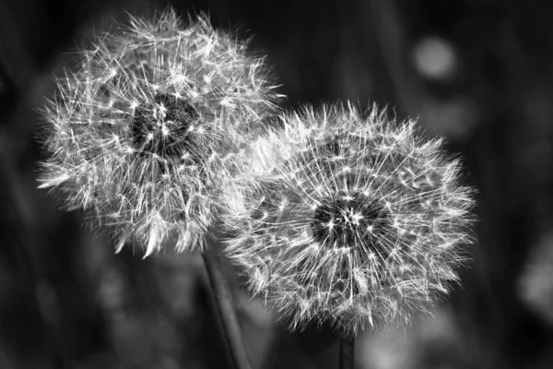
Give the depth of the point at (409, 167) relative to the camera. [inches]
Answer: 7.8 inches
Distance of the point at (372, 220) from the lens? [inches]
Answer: 7.6 inches
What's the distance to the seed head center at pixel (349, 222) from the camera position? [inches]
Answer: 7.5 inches
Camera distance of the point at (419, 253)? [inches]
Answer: 7.7 inches
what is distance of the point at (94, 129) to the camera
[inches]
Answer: 8.0 inches
